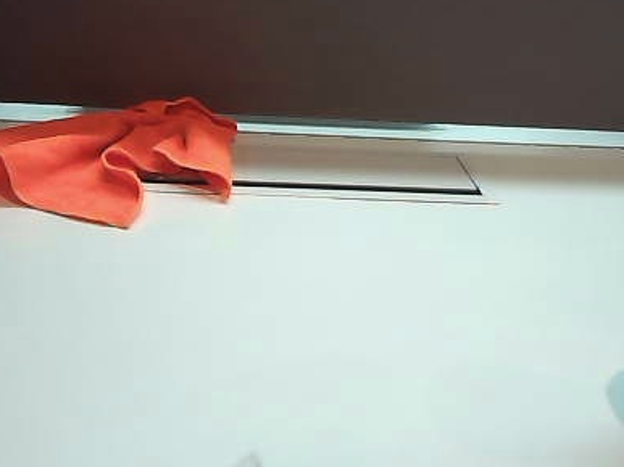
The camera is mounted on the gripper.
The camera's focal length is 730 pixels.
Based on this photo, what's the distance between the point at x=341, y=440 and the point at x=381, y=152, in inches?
15.5 inches
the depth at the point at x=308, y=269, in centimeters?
Its depth is about 48.4 centimeters.
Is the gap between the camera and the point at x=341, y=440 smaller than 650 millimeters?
yep
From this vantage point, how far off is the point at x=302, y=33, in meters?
The camera is 0.665 meters from the point at x=302, y=33.
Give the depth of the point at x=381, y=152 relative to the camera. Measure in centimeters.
Somewhere near 69.3 centimeters.
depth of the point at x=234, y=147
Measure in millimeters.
680 millimeters or so.
